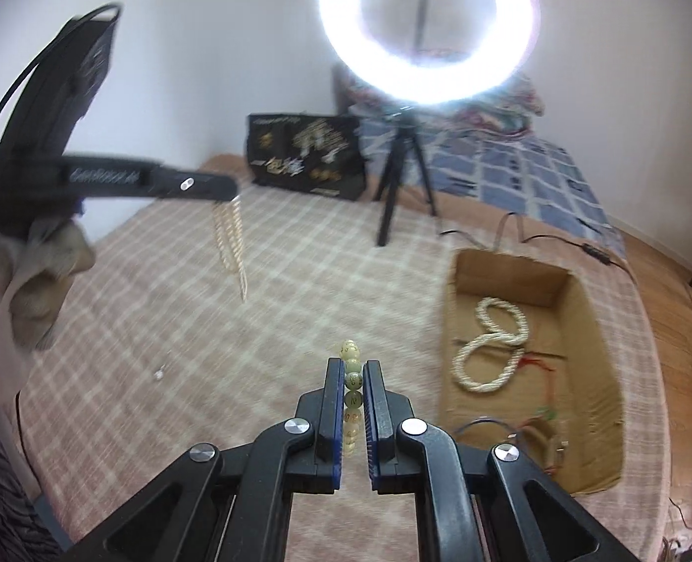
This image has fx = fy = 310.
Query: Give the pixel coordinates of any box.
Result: 593,333
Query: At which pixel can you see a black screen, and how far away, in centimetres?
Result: no black screen in this image
